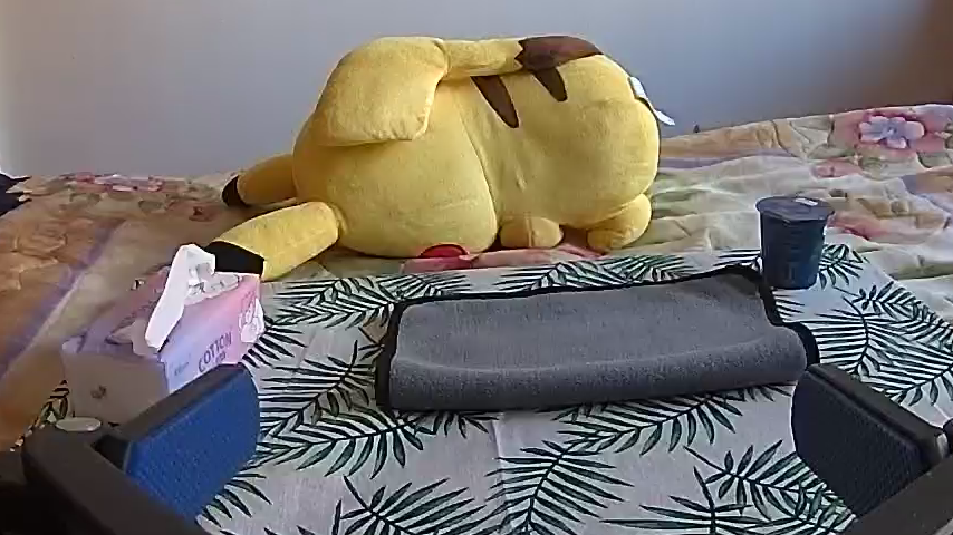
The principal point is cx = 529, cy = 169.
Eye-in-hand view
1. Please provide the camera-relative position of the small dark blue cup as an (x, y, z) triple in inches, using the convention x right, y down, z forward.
(8.4, 1.4, 26.2)
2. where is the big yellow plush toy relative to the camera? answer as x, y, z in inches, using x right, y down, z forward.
(-4.1, -1.4, 32.0)
